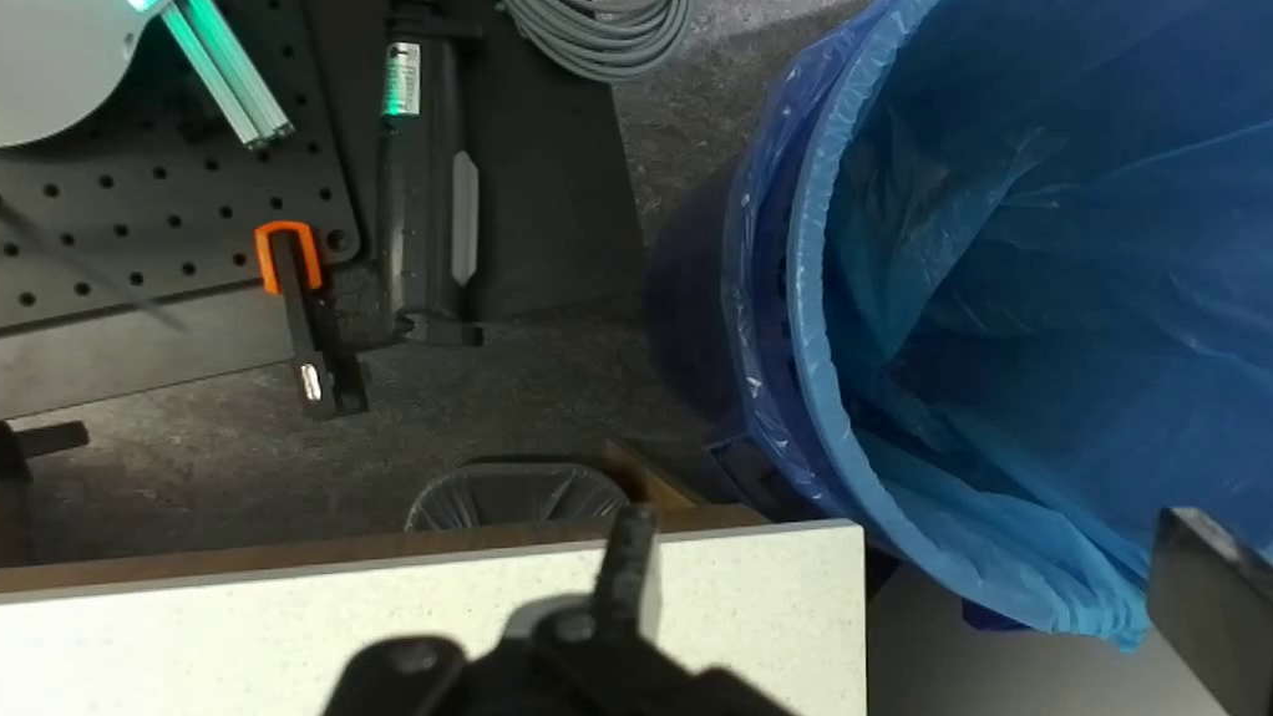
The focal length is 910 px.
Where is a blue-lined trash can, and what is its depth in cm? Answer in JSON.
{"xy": [802, 264], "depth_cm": 64.6}
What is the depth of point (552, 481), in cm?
141.7
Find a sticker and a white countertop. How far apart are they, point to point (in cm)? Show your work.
Sticker: at (402, 80), depth ≈ 49.1 cm
White countertop: at (785, 613), depth ≈ 61.2 cm
Offset in the image plane ≈ 37.8 cm
Depth offset = 61.2 - 49.1 = 12.1 cm
Distance = √(offset in the image plane² + depth offset²) = √(37.8² + 12.1²) = 39.7 cm
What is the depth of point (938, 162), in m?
1.15
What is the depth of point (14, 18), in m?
0.42
